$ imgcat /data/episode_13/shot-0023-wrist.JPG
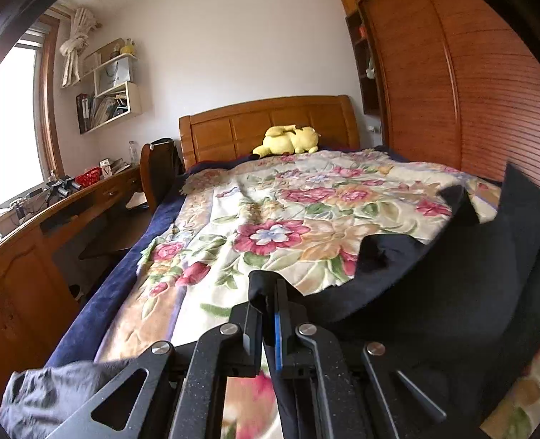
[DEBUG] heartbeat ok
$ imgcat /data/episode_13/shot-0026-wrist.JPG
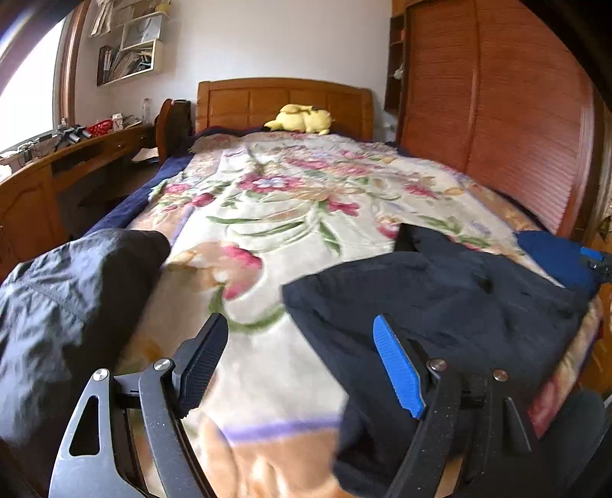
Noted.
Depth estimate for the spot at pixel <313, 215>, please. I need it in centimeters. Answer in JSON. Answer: {"value_cm": 51}
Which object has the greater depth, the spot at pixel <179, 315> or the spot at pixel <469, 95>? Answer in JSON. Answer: {"value": "spot at pixel <469, 95>"}
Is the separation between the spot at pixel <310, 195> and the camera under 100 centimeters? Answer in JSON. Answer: {"value": true}
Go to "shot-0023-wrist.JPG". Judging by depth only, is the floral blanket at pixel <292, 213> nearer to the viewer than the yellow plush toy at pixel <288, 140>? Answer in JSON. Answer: {"value": true}
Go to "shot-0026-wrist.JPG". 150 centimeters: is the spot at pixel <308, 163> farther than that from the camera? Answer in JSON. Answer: {"value": false}
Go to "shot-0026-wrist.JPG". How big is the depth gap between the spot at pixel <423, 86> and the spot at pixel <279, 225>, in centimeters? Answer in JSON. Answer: {"value_cm": 66}
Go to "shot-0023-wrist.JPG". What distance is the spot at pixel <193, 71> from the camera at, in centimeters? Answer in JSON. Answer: {"value_cm": 142}
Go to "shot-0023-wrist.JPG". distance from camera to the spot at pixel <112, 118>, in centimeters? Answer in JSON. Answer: {"value_cm": 127}
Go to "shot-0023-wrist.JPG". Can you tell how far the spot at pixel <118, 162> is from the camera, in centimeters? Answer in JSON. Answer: {"value_cm": 149}
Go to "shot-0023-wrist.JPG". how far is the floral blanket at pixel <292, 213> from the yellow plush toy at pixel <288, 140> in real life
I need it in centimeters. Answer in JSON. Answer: {"value_cm": 88}
